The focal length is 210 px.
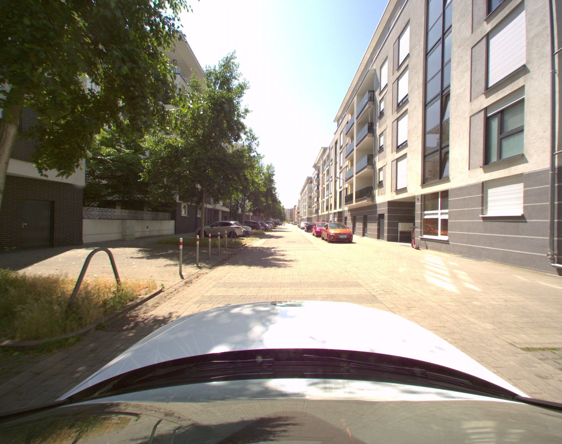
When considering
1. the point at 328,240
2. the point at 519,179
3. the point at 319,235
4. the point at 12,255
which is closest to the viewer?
the point at 519,179

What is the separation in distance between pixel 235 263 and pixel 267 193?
29.7m

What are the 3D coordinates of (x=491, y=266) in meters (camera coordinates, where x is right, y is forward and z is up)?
(6.84, 6.97, -1.49)

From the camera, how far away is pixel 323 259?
8524 mm

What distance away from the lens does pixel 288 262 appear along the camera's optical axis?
7.93 metres

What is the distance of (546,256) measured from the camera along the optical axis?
237 inches

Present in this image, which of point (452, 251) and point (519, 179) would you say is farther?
point (452, 251)

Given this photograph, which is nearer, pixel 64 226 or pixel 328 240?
pixel 64 226

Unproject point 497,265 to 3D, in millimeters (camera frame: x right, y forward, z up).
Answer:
(7230, 7161, -1487)

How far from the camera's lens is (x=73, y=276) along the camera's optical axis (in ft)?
15.2

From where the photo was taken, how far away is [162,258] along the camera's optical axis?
823 cm

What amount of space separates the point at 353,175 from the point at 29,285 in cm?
2299

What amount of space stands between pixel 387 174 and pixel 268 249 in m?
10.9

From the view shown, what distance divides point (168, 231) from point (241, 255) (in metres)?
12.5

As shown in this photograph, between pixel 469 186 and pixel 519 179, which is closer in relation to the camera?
pixel 519 179

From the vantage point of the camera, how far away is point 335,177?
1354 inches

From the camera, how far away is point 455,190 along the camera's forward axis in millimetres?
9451

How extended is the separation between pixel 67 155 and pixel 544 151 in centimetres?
1273

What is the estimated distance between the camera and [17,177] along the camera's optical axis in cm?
866

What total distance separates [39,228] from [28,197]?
4.49 feet

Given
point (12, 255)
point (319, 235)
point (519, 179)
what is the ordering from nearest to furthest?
point (519, 179), point (12, 255), point (319, 235)

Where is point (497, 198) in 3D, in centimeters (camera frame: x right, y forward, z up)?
(777, 769, 80)

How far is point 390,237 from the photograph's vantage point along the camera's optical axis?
52.2 ft
